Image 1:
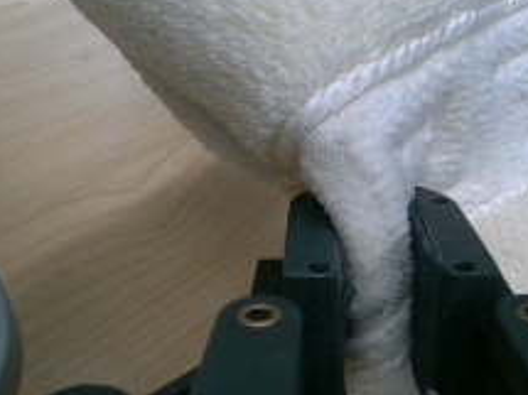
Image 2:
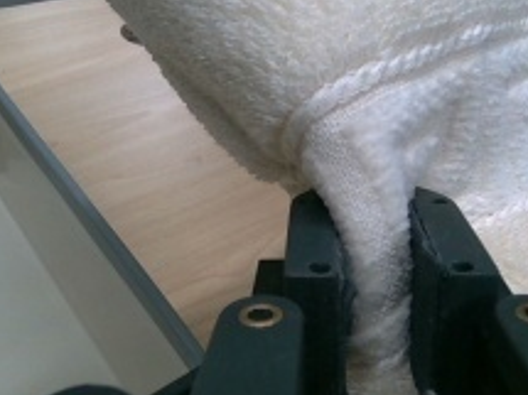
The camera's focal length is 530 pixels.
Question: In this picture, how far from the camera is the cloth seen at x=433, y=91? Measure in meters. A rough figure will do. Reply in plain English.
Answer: About 0.10 m from the camera.

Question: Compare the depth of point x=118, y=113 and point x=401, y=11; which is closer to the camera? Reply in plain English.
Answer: Point x=401, y=11 is closer.

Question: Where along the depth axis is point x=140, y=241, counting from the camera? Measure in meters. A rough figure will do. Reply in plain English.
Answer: Somewhere near 0.33 m.

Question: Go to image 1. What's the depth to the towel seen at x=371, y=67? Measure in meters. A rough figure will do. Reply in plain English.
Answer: It's roughly 0.09 m from the lens.

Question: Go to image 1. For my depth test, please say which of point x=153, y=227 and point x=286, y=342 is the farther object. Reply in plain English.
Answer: The more distant is point x=153, y=227.

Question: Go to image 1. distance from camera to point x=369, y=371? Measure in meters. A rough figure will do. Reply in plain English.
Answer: Roughly 0.09 m.

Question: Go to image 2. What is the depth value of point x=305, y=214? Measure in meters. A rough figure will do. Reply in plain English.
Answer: Point x=305, y=214 sits about 0.10 m away.

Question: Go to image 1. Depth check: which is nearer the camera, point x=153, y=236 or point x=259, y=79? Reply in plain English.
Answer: That would be point x=259, y=79.

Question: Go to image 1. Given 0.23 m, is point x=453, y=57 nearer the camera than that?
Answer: Yes

